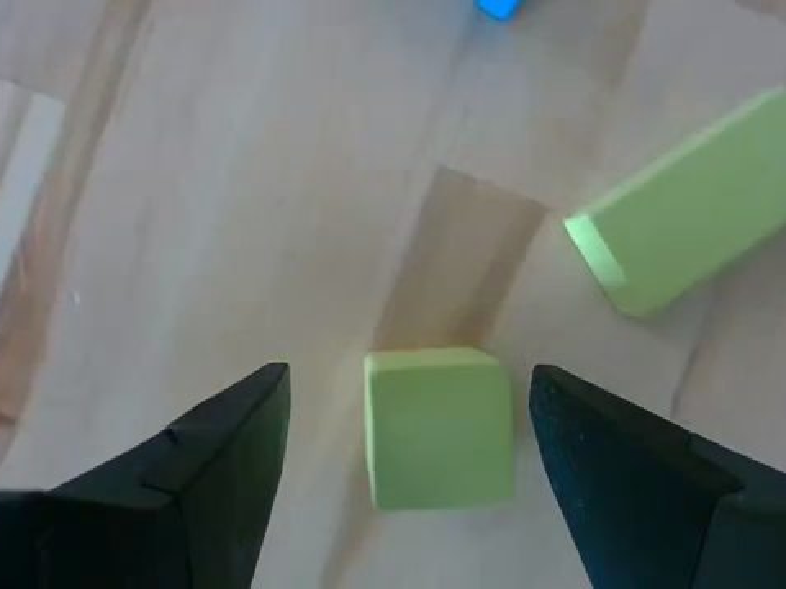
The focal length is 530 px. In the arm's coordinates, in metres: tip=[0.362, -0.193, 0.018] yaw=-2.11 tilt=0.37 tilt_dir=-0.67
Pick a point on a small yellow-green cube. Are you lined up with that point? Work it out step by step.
Small yellow-green cube: pixel (438, 429)
Going straight down, the gripper lands at: (421, 391)
Offset right in the image ≈ 0.003 m
Offset up in the image ≈ -0.007 m
Image right, in the arm's axes = (cos(yaw), sin(yaw)) = (cos(-2.11), sin(-2.11)) = (-0.513, -0.858)
Image up, in the arm's axes = (-sin(yaw), cos(yaw)) = (0.858, -0.513)
Move = offset right × image right + offset up × image up = 0.003 × (-0.513, -0.858) + (-0.007) × (0.858, -0.513) = (-0.008, 0.001) m
New position = tip + move = (0.362, -0.193) + (-0.008, 0.001) = (0.354, -0.192) m
Length of the move = √((-0.008)² + 0.001²) = 0.008 m
Lined up (within 0.02 m)? 0.008 < 0.02, so yes
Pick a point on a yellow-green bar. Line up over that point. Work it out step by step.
Yellow-green bar: pixel (704, 200)
Going straight down, the gripper lands at: (421, 391)
Offset right in the image ≈ 0.069 m
Offset up in the image ≈ 0.044 m
Image right, in the arm's axes = (cos(yaw), sin(yaw)) = (cos(-2.11), sin(-2.11)) = (-0.513, -0.858)
Image up, in the arm's axes = (-sin(yaw), cos(yaw)) = (0.858, -0.513)
Move = offset right × image right + offset up × image up = 0.069 × (-0.513, -0.858) + 0.044 × (0.858, -0.513) = (0.002, -0.082) m
New position = tip + move = (0.362, -0.193) + (0.002, -0.082) = (0.364, -0.275) m
Length of the move = √(0.002² + (-0.082)²) = 0.082 m
Lined up before moving (within 0.02 m)? 0.082 ≥ 0.02, so no
